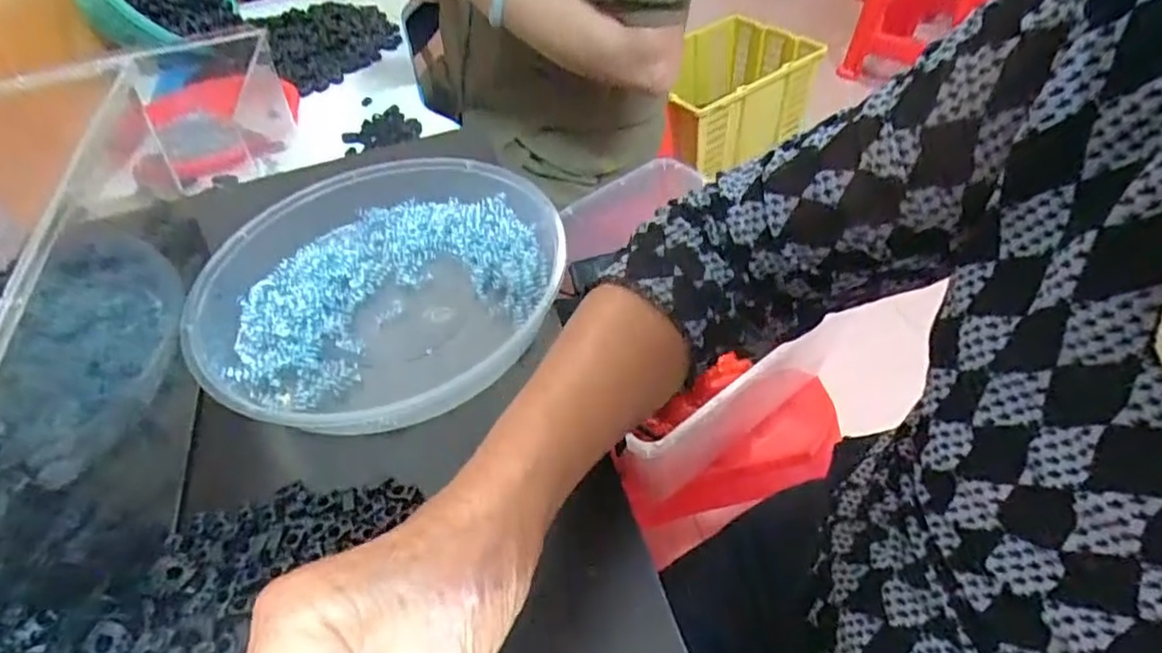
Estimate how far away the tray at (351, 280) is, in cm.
40.6
